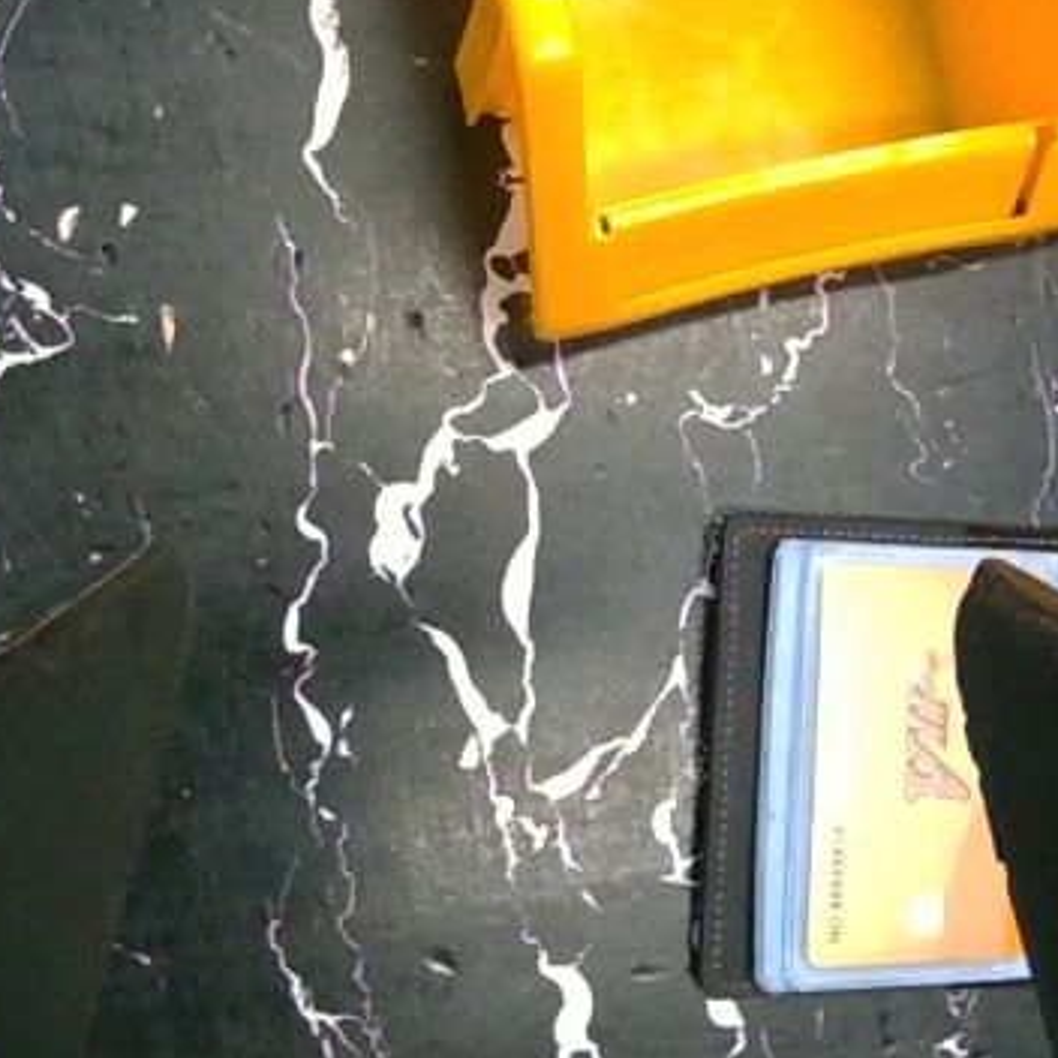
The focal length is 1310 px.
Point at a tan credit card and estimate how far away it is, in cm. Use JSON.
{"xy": [912, 909], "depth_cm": 28.1}
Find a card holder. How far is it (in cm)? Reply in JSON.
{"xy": [752, 533], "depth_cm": 28.6}
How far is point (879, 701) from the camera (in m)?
0.281
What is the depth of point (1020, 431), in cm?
30.2
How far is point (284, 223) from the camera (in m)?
0.273
